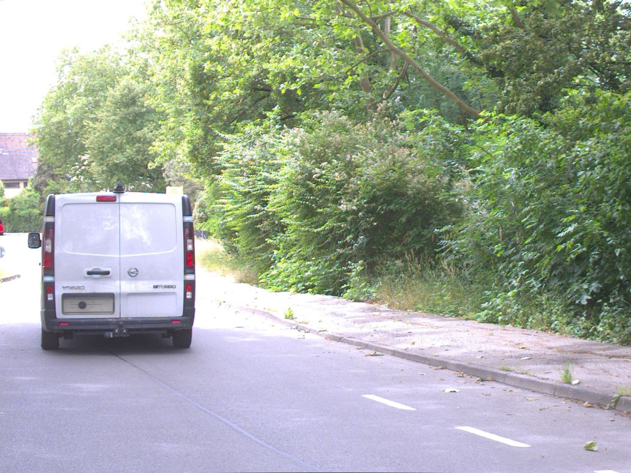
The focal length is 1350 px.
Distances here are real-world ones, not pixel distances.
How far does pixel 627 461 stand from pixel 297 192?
744 inches

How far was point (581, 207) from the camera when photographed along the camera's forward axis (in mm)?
18045

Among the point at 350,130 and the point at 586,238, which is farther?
the point at 350,130

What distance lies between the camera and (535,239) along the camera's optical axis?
19.5 meters

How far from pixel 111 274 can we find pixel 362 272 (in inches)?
399

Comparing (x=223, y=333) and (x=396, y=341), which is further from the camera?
(x=223, y=333)

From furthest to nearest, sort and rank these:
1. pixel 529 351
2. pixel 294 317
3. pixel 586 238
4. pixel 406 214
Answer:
pixel 406 214
pixel 294 317
pixel 586 238
pixel 529 351

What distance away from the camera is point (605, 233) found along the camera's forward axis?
53.3 ft

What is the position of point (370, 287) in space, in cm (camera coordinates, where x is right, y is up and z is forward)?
(99, -91, 2421)

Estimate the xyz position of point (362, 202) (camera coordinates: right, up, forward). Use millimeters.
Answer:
(868, 641, 25187)

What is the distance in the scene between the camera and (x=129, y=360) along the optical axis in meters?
15.6

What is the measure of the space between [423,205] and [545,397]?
40.4ft

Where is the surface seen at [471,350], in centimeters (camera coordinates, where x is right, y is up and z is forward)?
(177, -129, 1535)

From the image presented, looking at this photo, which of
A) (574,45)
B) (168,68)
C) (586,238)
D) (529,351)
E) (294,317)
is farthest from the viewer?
(168,68)

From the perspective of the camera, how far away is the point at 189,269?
15.8 m

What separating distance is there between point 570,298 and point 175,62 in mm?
25290

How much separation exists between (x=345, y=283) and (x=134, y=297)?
10779 mm

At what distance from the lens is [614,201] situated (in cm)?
1632

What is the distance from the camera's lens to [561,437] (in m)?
9.75

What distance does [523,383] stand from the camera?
41.2 ft

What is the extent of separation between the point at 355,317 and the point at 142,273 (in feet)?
18.2

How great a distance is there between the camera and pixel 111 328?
608 inches

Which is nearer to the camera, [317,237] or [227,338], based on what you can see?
[227,338]
